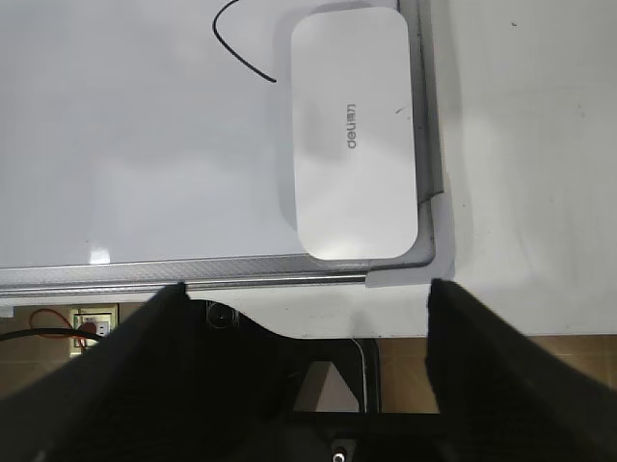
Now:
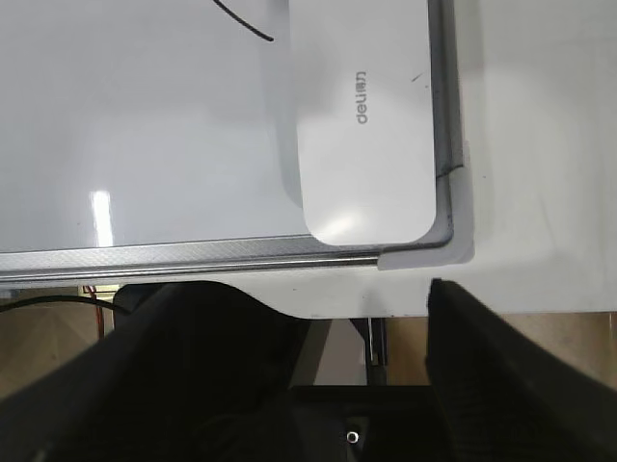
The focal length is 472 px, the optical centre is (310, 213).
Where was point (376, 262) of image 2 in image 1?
[364, 279]
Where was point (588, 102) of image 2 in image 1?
[554, 140]
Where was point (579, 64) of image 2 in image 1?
[545, 107]
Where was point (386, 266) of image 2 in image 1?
[373, 283]
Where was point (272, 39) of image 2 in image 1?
[274, 81]
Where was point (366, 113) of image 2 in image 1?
[355, 139]
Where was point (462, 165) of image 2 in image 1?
[442, 191]
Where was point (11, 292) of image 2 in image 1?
[13, 309]
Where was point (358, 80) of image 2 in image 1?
[348, 111]
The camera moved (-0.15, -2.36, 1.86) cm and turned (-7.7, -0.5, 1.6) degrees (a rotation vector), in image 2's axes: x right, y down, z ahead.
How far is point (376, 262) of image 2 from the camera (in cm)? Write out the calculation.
Same point in image 1: (364, 279)
Lens distortion: small
Corrected for the turn = (364, 279) rotated by (7.7, 0.5, -1.6) degrees = (369, 214)
Disparity in y = 214 - 262 = -48 px
Pixels from centre = 214 - 213 = 1 px
Depth = (focal length * move down - pixels from centre * move ahead) / disparity = (472 * (-2.36) - 1 * 1.86) / (-48) = (-1113.92 - 1.86) / (-48) = -1115.78 / (-48) = 23.2 cm
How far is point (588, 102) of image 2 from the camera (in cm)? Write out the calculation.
Same point in image 1: (554, 140)
Lens distortion: small
Corrected for the turn = (554, 140) rotated by (7.7, 0.5, -1.6) degrees = (564, 66)
Disparity in y = 66 - 102 = -36 px
Pixels from centre = 66 - 213 = -147 px
Depth = (focal length * move down - pixels from centre * move ahead) / disparity = (472 * (-2.36) - (-147) * 1.86) / (-36) = (-1113.92 - (-273.42)) / (-36) = -840.5 / (-36) = 23.3 cm
